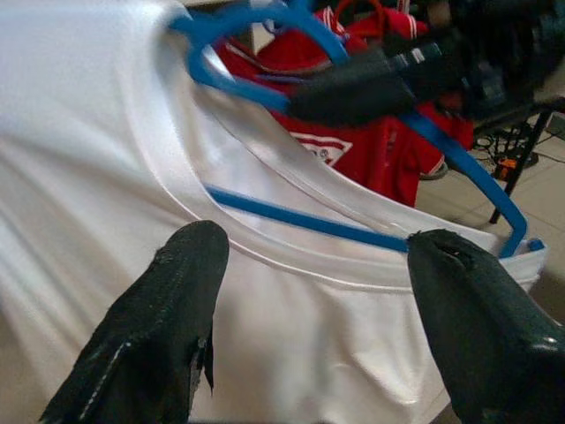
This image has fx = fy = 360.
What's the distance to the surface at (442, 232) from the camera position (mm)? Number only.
91
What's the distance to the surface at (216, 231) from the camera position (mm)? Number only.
98
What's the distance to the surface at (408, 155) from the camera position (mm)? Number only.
683
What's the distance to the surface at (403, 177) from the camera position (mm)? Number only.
725
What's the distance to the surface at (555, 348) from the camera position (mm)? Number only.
58
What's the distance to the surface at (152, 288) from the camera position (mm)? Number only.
67
